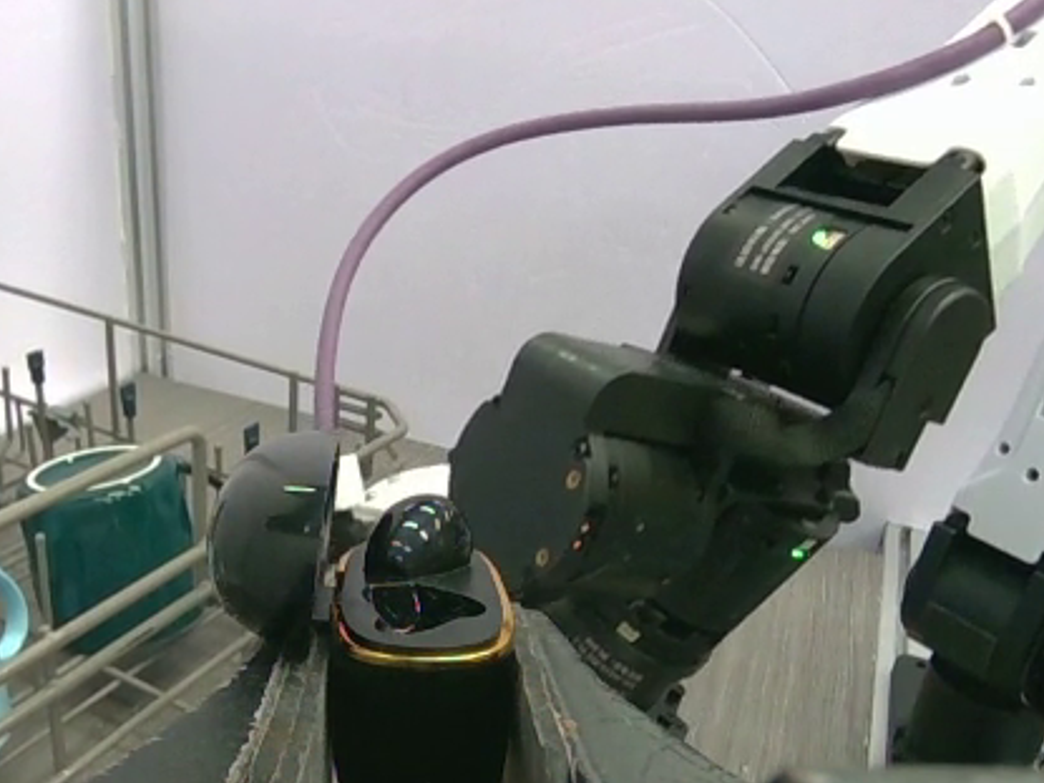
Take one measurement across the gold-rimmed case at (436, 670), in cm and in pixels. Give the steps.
Physical span ≈ 2.1 cm
Opposite edges: (330, 665), (516, 674)
Apparent span = sqrt((516 - 330)^2 + (674 - 665)^2) = 186 px
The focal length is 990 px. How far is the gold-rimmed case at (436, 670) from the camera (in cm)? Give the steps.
Depth = focal length * physical span / apparent span = 990 * 2.1 / 186 = 11.2 cm
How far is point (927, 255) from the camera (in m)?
0.267
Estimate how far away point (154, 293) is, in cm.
100.4
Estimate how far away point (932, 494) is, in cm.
77.2
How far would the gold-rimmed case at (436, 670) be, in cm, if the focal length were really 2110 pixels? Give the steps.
Depth = focal length * physical span / apparent span = 2110 * 2.1 / 186 = 23.8 cm
